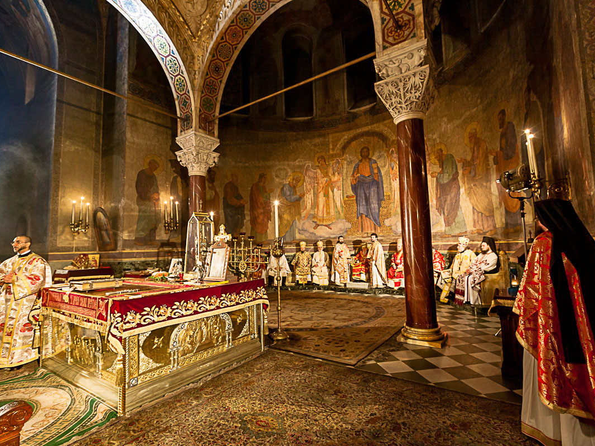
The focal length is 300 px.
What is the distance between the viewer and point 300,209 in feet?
41.3

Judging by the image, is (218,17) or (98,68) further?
(98,68)

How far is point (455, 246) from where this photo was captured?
884cm

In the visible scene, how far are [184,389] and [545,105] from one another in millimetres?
7165

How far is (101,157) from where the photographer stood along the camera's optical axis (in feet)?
32.0

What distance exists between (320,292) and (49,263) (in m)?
8.26

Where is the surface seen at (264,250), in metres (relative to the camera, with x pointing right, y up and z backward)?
(-1.38, -1.14, -12.53)

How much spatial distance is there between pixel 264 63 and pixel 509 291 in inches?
522

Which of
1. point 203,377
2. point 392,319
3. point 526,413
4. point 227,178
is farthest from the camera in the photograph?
point 227,178

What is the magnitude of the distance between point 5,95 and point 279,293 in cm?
1040

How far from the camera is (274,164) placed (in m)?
12.9

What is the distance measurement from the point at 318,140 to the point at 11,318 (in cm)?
1088

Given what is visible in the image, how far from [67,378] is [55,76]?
9.53 m

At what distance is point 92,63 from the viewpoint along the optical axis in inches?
393

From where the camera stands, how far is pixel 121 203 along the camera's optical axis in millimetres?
9235

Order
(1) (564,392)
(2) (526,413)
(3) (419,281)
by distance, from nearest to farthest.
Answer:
1. (1) (564,392)
2. (2) (526,413)
3. (3) (419,281)

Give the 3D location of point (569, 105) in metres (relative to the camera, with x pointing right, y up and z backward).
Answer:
(3.65, 1.58, -3.97)

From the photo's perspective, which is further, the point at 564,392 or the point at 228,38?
the point at 228,38

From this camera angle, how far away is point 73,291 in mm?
3515

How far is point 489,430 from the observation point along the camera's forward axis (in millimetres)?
2428

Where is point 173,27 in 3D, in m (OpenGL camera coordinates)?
(-3.29, 5.18, -7.91)

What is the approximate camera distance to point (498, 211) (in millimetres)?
7292

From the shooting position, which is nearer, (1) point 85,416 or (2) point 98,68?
(1) point 85,416
